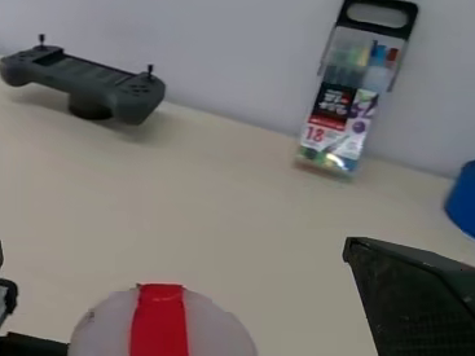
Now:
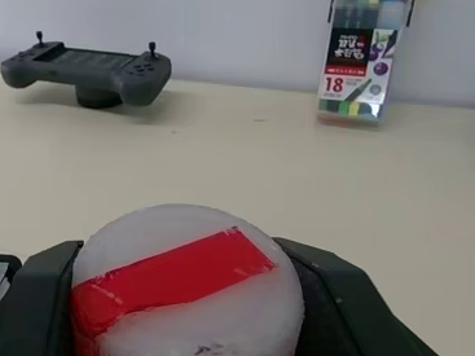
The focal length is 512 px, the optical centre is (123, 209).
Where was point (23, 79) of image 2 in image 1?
[20, 79]
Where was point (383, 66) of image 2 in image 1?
[362, 125]
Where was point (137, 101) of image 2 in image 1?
[128, 120]
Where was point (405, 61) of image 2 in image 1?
[383, 123]
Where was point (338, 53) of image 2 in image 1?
[323, 106]
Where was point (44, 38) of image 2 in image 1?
[46, 41]
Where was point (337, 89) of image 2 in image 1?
[316, 139]
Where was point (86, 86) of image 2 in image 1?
[80, 97]
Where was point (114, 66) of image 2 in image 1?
[110, 82]
